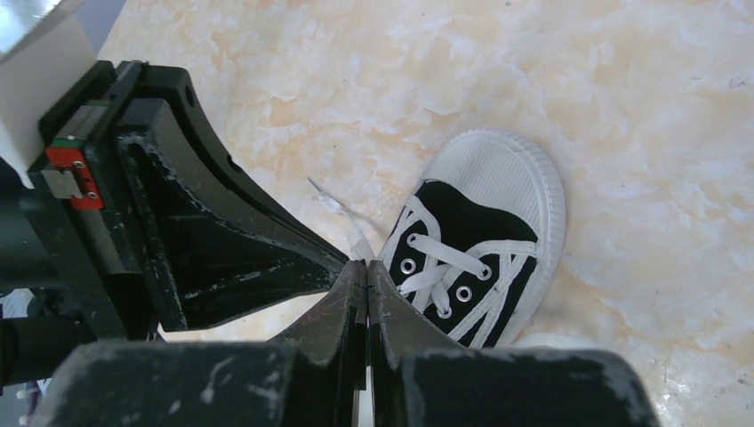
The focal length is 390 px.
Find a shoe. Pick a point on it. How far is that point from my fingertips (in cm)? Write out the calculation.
Where the fingertips would meet: pixel (366, 269), depth ≈ 14.9 cm
Shoe: pixel (469, 255), depth ≈ 21.0 cm
Forward = object depth - fingertip depth = 21.0 - 14.9 = 6.1 cm
Right of the fingertips ≈ 5.5 cm
Down from the fingertips ≈ 0.1 cm
Distance = √(forward² + right² + down²) = √(6.1² + 5.5² + 0.1²) = 8.2 cm
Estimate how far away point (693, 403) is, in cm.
19.8
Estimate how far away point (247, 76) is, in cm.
37.1
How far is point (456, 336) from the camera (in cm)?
20.4
